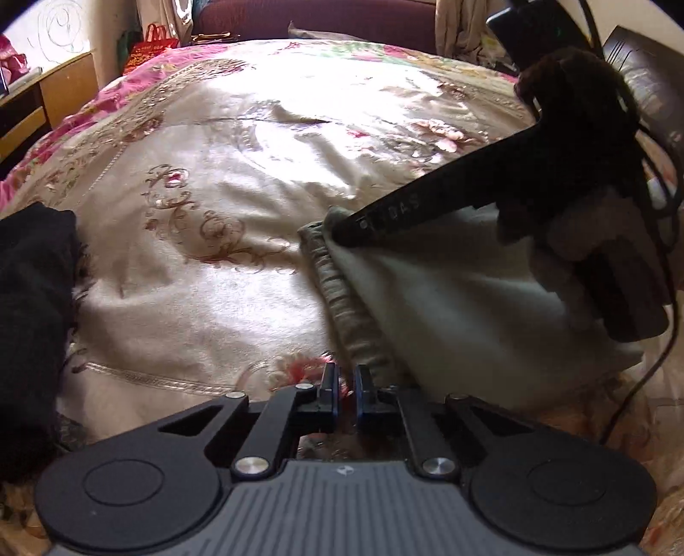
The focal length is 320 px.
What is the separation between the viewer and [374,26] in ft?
4.982

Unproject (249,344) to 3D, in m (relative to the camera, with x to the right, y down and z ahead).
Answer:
(-0.055, 0.027, 0.177)

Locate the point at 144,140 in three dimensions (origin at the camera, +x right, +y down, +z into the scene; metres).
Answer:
(-0.267, -0.208, 0.327)

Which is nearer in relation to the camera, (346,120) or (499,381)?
(499,381)

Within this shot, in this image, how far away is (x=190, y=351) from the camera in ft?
0.561

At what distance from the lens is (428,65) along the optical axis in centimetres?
78.1

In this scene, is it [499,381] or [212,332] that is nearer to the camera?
[499,381]

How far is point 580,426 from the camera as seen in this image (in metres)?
0.139

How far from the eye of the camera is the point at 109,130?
38.2cm

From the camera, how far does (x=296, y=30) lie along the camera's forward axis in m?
1.467

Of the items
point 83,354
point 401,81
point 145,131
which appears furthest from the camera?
point 401,81

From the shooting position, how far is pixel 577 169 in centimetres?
9.5

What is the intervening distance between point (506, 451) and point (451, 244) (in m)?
0.154

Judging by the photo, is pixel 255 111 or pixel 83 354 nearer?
pixel 83 354

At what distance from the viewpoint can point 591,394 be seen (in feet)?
0.478

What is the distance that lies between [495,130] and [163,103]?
1.939ft

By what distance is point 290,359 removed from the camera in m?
0.174

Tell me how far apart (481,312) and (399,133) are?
31.0 centimetres

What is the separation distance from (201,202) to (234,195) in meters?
0.030

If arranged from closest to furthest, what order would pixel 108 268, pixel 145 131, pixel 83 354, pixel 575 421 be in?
1. pixel 575 421
2. pixel 83 354
3. pixel 108 268
4. pixel 145 131

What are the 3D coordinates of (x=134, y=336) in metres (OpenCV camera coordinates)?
(-0.137, 0.026, 0.176)

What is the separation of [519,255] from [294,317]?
154 millimetres

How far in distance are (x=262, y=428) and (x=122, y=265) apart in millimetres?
222
